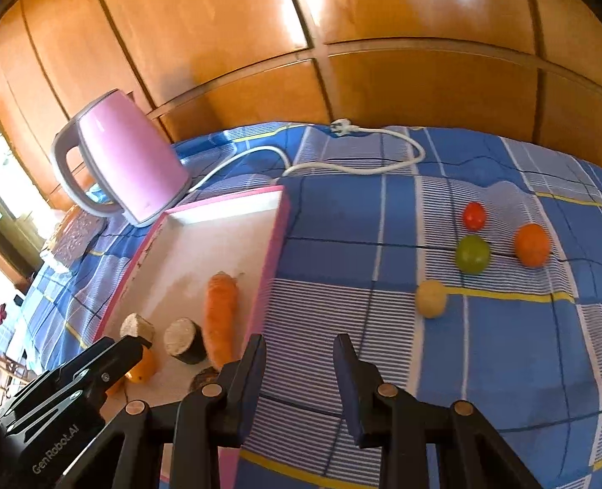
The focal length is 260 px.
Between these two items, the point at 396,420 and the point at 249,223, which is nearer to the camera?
the point at 396,420

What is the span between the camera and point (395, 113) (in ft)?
1.26

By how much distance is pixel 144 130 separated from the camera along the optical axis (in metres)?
0.34

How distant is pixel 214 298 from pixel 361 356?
12.1cm

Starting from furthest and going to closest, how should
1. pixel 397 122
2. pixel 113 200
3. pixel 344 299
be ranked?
1. pixel 397 122
2. pixel 113 200
3. pixel 344 299

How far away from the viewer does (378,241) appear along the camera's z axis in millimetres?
241

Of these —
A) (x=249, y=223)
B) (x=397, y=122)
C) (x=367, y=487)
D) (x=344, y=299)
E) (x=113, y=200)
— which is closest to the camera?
(x=367, y=487)

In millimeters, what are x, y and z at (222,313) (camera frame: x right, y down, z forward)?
(-60, 52, 184)

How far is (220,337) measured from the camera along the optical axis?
16.8cm

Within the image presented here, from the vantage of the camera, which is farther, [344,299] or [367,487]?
[344,299]

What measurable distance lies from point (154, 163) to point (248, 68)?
0.772ft

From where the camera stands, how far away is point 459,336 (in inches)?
6.10

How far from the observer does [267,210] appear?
30.5 cm

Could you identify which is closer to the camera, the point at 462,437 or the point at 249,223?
the point at 462,437

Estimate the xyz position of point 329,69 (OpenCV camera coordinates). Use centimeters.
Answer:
(4.8, -29.6, 36.1)

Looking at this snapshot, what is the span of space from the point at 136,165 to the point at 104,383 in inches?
13.85

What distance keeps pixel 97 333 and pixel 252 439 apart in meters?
0.20

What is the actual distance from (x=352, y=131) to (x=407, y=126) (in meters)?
0.10

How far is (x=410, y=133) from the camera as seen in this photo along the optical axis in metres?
0.36

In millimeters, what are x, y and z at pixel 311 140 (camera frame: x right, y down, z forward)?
(18, -169, 397)

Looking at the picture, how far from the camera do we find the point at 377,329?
18.0 centimetres

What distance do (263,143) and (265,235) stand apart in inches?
10.31

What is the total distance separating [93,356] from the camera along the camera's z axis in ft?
0.41
